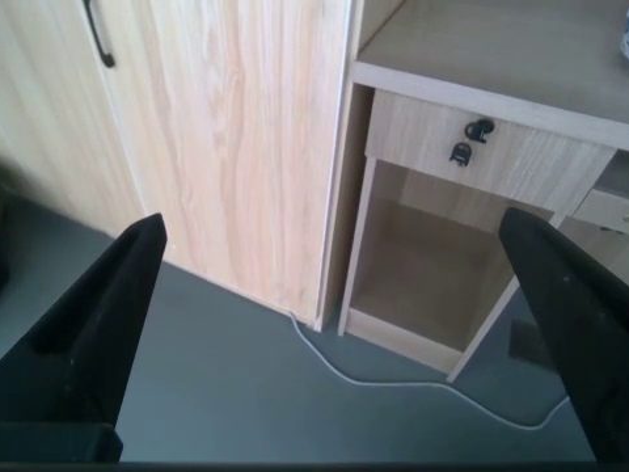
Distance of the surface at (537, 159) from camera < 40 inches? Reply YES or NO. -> YES
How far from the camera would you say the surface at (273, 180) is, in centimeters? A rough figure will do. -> 74 centimeters
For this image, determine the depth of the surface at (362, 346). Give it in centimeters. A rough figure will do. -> 103 centimeters
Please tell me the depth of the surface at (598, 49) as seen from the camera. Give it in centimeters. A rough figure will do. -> 61 centimeters
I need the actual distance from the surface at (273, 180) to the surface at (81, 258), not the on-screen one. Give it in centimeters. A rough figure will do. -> 67 centimeters
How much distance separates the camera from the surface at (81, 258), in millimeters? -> 1105 millimeters
